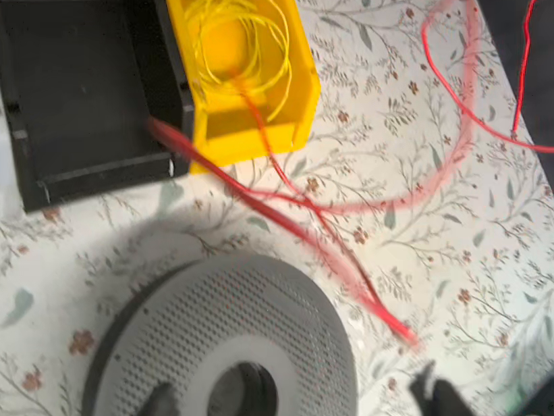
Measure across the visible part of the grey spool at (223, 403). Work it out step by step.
True size ~ 20.2 cm
Edge pixels: (84, 403), (356, 403)
Apparent size = 356 - 84 = 272 px
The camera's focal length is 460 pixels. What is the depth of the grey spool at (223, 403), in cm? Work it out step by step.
Distance = focal length * true size / apparent size = 460 * 20.2 / 272 = 34.2 cm
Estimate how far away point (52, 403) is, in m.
0.32
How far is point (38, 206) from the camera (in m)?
0.32
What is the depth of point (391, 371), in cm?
47.0
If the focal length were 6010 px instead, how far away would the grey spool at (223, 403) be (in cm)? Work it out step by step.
Distance = focal length * true size / apparent size = 6010 * 20.2 / 272 = 446.3 cm
